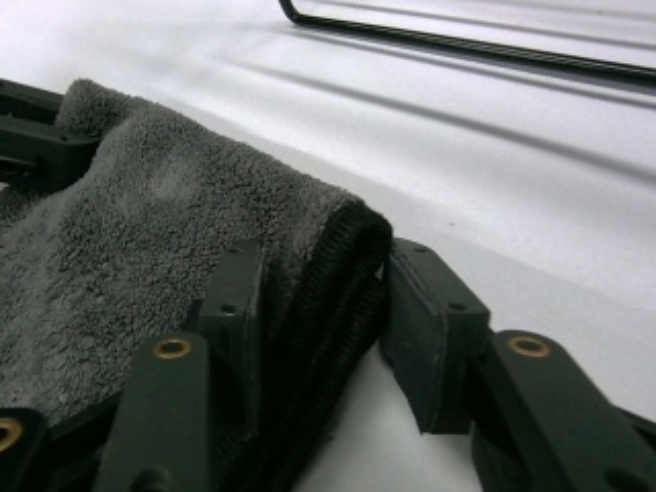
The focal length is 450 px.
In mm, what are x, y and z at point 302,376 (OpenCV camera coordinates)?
(-5, 24, 84)

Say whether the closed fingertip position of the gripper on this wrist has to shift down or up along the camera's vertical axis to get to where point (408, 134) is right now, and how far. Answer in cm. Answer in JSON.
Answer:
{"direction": "up", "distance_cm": 4.0}

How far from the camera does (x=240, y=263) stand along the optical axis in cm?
8.4

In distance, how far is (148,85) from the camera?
0.631 ft

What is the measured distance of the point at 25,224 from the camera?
13.9 centimetres

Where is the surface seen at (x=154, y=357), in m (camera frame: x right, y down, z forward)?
(-0.024, 0.016, 0.060)

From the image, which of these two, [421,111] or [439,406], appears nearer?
[439,406]

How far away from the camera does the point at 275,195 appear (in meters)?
0.097

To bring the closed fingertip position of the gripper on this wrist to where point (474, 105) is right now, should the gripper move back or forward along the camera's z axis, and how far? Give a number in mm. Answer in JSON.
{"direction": "forward", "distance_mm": 22}

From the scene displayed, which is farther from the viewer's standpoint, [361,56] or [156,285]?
[361,56]

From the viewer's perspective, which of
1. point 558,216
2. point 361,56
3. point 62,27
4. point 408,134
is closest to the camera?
point 558,216

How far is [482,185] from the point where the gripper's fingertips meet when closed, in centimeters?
4.9

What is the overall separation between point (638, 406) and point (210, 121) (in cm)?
15.2

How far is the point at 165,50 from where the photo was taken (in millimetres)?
201

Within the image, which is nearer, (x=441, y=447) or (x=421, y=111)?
(x=441, y=447)

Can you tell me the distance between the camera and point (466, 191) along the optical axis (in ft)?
0.402

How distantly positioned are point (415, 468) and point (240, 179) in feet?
0.242

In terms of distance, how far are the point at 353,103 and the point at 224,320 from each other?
0.104m

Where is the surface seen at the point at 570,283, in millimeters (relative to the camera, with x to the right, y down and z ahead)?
(54, 8, 105)

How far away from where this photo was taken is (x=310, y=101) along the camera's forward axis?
156 mm

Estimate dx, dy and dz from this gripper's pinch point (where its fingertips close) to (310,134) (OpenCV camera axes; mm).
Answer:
(-4, -44, 36)

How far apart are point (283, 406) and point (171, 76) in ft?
0.530

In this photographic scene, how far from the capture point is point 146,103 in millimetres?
146

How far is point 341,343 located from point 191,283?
3.5cm

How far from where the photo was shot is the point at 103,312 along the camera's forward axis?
9.8cm

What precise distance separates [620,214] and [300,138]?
9.1 centimetres

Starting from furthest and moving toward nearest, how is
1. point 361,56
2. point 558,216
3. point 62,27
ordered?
point 62,27
point 361,56
point 558,216
